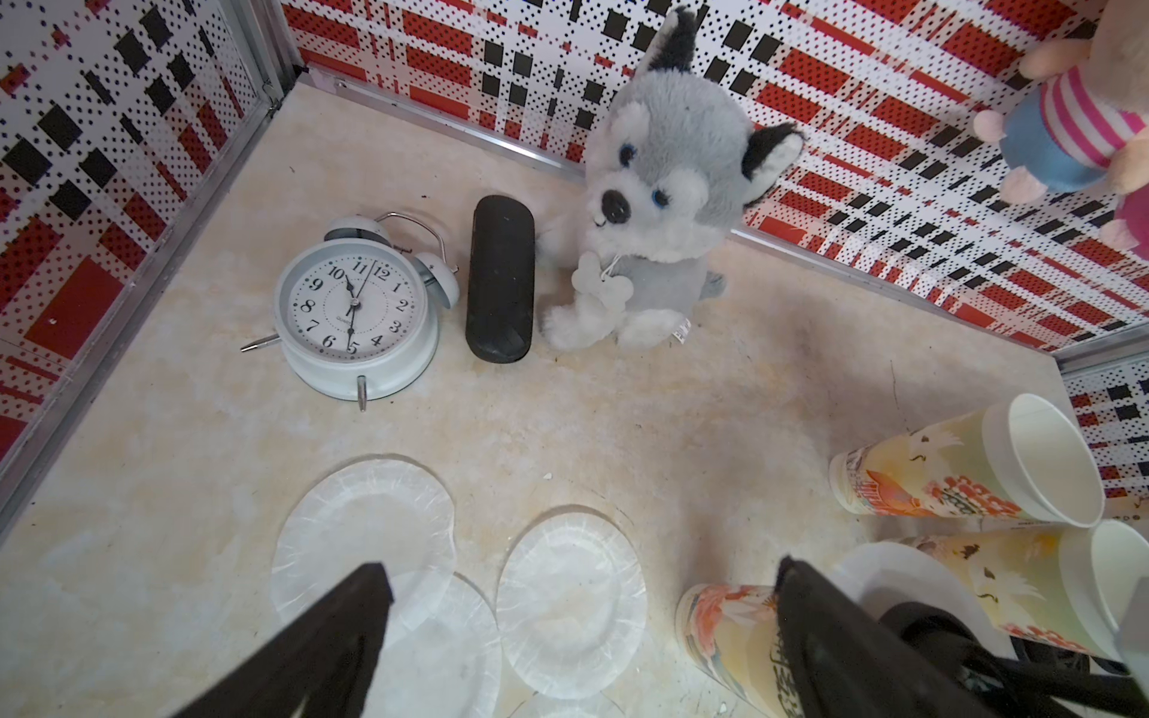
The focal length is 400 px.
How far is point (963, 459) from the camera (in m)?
0.312
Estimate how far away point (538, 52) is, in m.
0.414
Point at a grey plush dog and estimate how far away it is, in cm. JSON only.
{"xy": [680, 160], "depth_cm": 24.0}
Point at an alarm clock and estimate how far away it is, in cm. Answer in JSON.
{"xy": [353, 310], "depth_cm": 30.2}
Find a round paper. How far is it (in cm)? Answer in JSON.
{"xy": [572, 589], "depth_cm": 32.3}
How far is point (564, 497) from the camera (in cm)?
34.7
